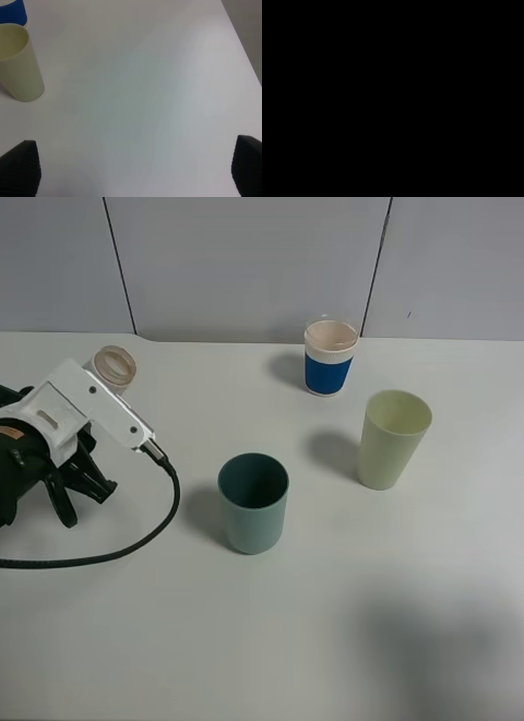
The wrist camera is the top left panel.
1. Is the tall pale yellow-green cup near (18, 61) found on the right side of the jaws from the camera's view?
No
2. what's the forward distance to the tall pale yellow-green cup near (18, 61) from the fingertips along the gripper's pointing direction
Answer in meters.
0.217 meters
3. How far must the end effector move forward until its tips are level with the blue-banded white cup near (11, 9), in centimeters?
36.0 centimeters
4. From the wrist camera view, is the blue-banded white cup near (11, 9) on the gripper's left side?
Yes
